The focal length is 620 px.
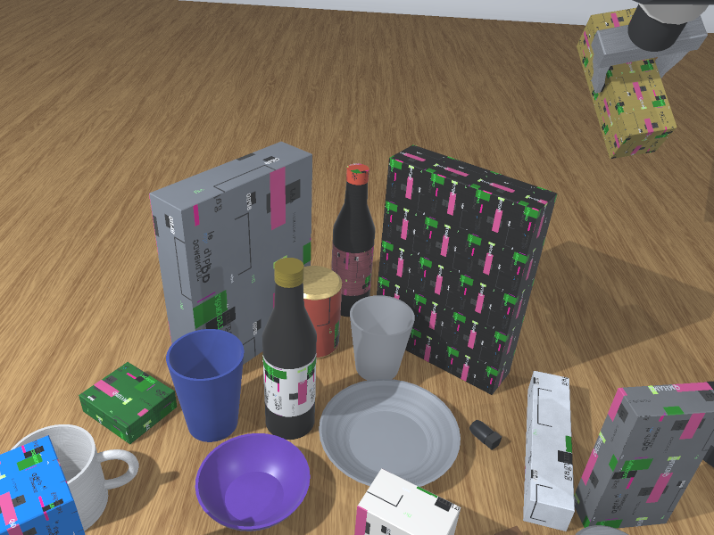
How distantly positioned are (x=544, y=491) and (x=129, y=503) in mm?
439

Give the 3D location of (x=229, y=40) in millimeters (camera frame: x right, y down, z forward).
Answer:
(-434, -776, 2129)

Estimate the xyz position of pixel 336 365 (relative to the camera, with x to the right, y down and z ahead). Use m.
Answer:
(-0.029, 0.133, 0.850)

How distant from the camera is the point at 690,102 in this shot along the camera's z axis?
1862 millimetres

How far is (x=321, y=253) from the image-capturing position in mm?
1075

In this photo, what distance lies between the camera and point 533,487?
26.01 inches

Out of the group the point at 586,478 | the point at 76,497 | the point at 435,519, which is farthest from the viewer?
the point at 586,478

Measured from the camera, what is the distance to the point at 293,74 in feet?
6.126

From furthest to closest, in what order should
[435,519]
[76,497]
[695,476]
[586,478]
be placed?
[695,476] → [586,478] → [76,497] → [435,519]

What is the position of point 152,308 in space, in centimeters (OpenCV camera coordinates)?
(-30.5, 6.2, 92.7)

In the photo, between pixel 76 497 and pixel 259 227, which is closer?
pixel 76 497

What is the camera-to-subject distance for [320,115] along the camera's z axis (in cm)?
160.6

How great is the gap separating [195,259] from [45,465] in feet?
0.915

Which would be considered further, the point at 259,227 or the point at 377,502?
the point at 259,227

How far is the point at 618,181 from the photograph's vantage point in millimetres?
1380

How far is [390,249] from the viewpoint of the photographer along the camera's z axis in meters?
0.815

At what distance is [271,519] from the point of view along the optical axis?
2.116ft

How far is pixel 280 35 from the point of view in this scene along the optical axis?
2222 millimetres

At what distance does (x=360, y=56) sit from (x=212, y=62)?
48.0 centimetres

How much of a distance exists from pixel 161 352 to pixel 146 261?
0.754ft

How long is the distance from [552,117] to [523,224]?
112.8 centimetres

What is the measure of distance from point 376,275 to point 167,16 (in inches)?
70.71
